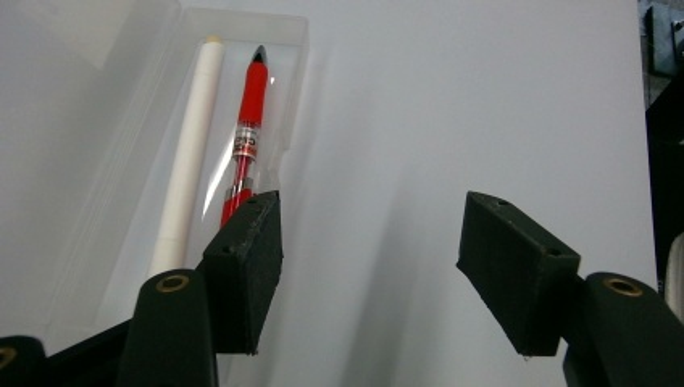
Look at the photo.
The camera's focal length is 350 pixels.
10 centimetres: is the case near 291,73 farther than that from the camera?
1) Yes
2) No

1) Yes

How far does the red pen near 246,133 lie from the point of view of this shot?
1) 11.5 centimetres
2) 5.2 centimetres
3) 17.2 centimetres
4) 7.7 centimetres

3) 17.2 centimetres

For this image, determine the depth of the spot at pixel 441,54.
1) 9.3 centimetres
2) 31.1 centimetres
3) 13.9 centimetres
4) 20.8 centimetres

4) 20.8 centimetres

Out of the spot at pixel 520,287 and the spot at pixel 591,36, which is closer in?
1) the spot at pixel 520,287
2) the spot at pixel 591,36

1) the spot at pixel 520,287

Out of the spot at pixel 529,79 and the spot at pixel 129,207, which one is the farther away?
1) the spot at pixel 529,79
2) the spot at pixel 129,207

1) the spot at pixel 529,79

What's the camera's distance to the spot at pixel 212,112?
1) 7.2 centimetres
2) 18.2 centimetres
3) 11.5 centimetres
4) 4.5 centimetres

2) 18.2 centimetres

depth of the spot at pixel 220,126
1) 31.6 centimetres
2) 53.2 centimetres
3) 18.8 centimetres
4) 11.2 centimetres

3) 18.8 centimetres

